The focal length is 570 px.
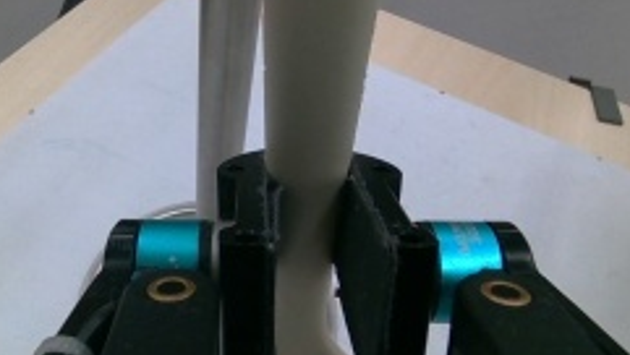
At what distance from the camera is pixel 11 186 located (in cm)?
35.2

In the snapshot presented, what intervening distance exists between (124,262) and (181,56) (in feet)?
1.315

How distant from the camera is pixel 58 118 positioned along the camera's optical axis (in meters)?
0.393

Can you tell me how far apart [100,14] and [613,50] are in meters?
1.576

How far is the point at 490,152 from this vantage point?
447 mm

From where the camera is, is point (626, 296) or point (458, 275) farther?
point (626, 296)

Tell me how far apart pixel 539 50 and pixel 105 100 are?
1.467 m

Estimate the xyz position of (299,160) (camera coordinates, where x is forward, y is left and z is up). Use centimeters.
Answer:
(9.4, 0.3, 0.3)

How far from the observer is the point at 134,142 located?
0.392 meters

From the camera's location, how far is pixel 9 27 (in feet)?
4.356

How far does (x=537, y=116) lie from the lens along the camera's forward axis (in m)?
0.506

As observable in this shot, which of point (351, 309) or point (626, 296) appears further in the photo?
point (626, 296)

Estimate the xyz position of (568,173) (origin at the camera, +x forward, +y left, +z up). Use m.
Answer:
(0.447, -0.187, 0.003)

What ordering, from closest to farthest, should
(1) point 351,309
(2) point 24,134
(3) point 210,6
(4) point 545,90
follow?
(1) point 351,309
(3) point 210,6
(2) point 24,134
(4) point 545,90

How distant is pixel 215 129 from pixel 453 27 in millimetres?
1546

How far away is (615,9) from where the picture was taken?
5.973 feet

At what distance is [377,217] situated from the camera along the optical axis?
0.085 metres

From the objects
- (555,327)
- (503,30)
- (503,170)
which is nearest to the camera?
(555,327)

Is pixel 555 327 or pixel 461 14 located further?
pixel 461 14

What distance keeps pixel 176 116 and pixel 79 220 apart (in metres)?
0.110

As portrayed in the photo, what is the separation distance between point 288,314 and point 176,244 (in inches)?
1.60

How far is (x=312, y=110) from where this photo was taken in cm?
8.8

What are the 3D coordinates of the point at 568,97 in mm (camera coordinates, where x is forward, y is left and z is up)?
(531, -222, 71)
